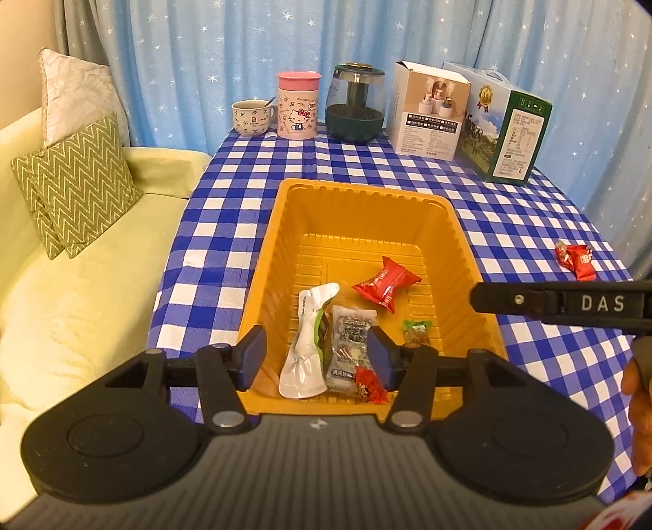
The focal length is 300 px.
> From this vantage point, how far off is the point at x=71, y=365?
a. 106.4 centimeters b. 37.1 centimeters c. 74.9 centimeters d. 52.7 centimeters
d.
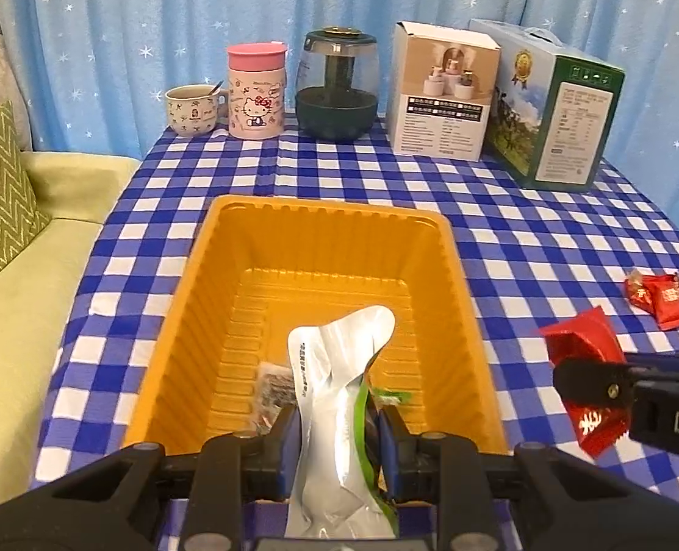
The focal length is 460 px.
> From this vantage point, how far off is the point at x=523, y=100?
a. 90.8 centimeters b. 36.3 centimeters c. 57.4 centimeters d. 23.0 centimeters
c.
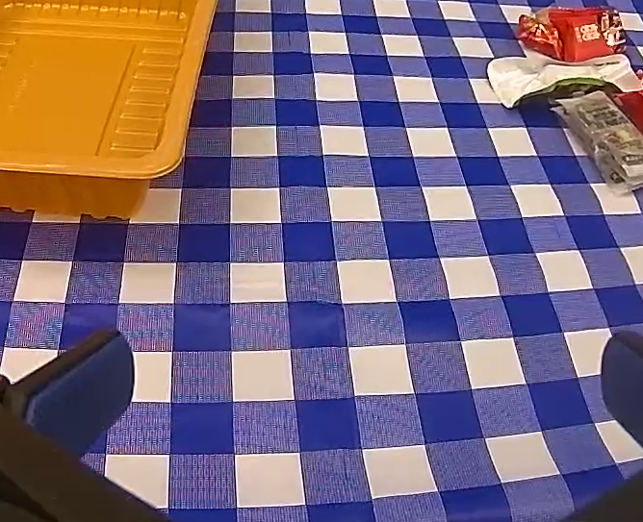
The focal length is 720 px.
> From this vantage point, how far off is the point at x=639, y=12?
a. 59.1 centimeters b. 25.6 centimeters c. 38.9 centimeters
a.
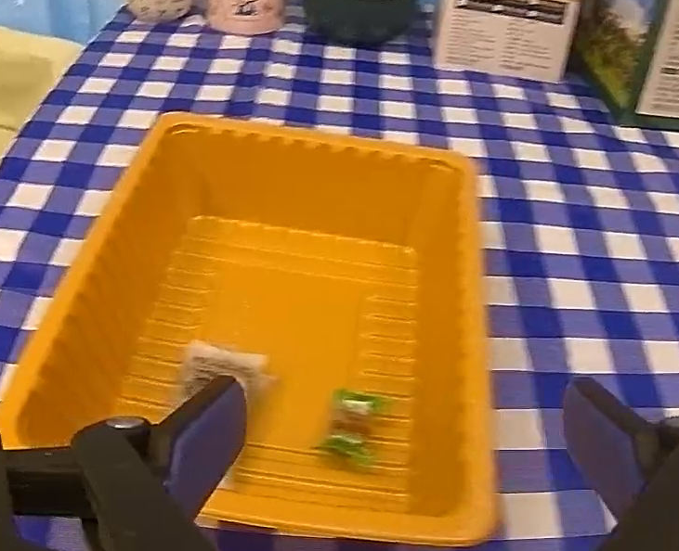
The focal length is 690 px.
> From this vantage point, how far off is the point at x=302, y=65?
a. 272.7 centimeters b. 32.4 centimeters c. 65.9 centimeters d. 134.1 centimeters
c.
